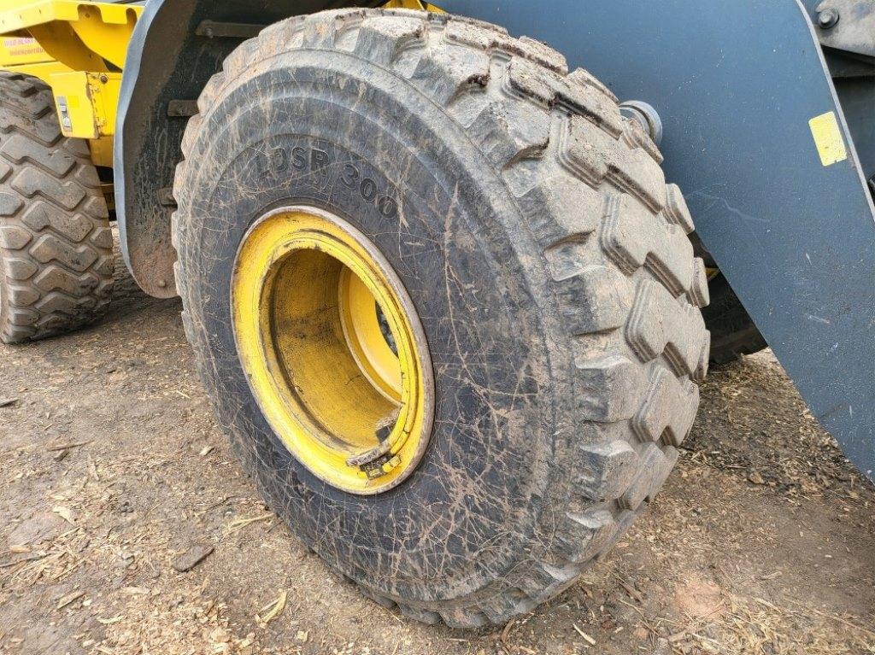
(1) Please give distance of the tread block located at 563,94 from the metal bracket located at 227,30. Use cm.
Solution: Roughly 137.7 centimetres.
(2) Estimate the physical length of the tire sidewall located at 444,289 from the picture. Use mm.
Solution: It's 1273 millimetres long.
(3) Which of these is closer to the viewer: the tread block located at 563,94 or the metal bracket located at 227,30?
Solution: It looks like the tread block is nearer.
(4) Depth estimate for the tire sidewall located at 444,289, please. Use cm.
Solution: Somewhere near 205.4 centimetres.
